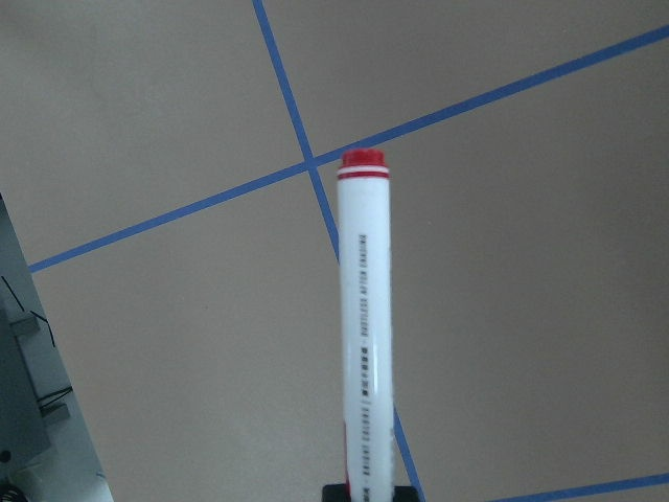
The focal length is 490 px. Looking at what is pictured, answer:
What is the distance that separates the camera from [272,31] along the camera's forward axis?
1.630 feet

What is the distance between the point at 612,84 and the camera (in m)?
0.429

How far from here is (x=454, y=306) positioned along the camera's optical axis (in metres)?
0.491

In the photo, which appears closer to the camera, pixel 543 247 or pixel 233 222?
pixel 543 247

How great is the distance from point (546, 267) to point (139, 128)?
1.506ft

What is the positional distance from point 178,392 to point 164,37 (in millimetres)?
408

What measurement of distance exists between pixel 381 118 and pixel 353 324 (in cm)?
38.7

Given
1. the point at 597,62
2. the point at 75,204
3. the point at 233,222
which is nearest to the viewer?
the point at 597,62

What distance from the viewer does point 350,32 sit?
1.569 feet

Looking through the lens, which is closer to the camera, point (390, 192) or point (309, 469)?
point (390, 192)

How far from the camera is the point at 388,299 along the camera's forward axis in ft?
0.429

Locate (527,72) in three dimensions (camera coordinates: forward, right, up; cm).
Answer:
(44.5, 17.7, 16.6)

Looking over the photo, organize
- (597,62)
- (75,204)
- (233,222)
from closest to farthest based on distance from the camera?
(597,62) < (233,222) < (75,204)

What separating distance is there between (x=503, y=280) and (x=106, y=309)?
46.3 centimetres

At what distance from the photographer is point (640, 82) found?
1.390 ft

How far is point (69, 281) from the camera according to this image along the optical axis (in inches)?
23.74

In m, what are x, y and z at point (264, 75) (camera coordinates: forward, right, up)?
(0.506, -0.072, 0.185)

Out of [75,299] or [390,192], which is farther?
[75,299]

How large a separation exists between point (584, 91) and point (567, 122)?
0.099 feet

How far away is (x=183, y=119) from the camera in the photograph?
535mm

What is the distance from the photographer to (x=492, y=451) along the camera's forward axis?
0.500m

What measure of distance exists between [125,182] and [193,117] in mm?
115

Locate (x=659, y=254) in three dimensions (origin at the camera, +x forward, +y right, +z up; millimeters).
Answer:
(439, 294, -1)
